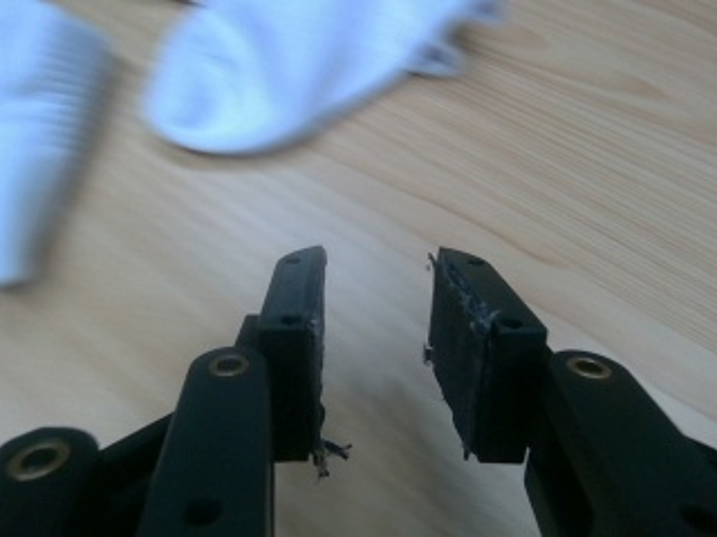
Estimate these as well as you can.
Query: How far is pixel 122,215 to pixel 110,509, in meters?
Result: 0.112 m
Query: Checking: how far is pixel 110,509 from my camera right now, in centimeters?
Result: 5.8 cm
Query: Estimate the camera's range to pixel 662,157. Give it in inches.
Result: 7.0 in
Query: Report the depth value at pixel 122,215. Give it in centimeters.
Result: 15.0 cm
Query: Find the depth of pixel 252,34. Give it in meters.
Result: 0.167 m
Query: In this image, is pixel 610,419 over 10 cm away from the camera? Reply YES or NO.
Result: NO
